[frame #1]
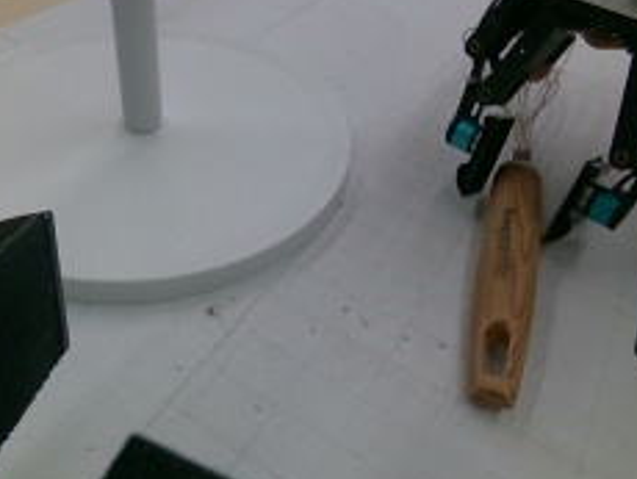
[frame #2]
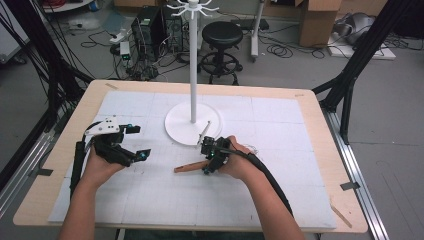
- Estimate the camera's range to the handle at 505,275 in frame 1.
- 0.234 meters.
